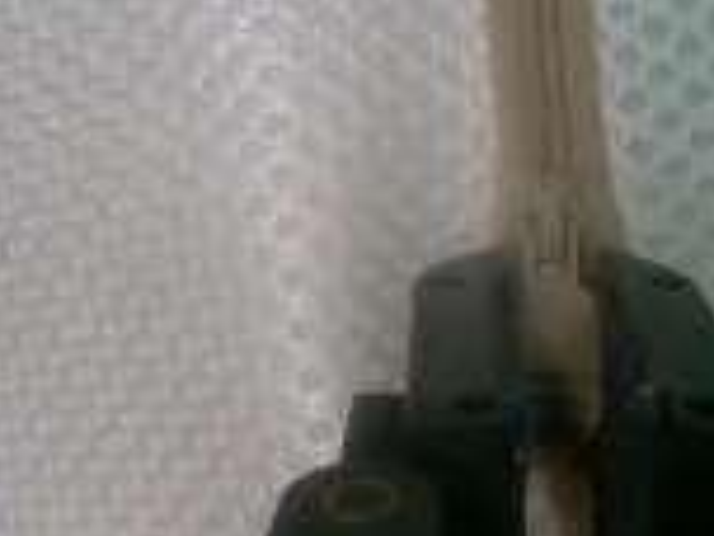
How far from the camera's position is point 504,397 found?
78 mm

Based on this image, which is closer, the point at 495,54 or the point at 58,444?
the point at 495,54

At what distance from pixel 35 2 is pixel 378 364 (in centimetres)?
6.4

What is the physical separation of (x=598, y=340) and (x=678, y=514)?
2.6 centimetres

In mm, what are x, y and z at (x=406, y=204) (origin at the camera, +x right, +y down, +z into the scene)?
(6, -7, 119)

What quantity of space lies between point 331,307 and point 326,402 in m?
0.012

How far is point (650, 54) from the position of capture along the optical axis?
123 mm

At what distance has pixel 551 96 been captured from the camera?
0.107 meters

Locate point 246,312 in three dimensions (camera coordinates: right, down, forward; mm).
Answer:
(-14, 6, 130)

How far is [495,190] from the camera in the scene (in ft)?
0.358

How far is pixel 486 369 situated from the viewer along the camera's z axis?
0.270ft

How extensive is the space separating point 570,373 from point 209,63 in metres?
0.062

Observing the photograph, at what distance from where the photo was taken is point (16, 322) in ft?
0.446

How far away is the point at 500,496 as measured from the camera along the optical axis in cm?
7.5

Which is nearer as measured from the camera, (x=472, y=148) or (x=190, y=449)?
(x=472, y=148)

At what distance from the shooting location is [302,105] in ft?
0.419

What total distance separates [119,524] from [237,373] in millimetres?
25

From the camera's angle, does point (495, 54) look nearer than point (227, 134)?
Yes

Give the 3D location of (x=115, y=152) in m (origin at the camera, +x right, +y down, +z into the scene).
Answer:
(-0.030, -0.015, 0.134)

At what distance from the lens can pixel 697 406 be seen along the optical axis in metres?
0.074

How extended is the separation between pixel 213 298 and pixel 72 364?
21 mm
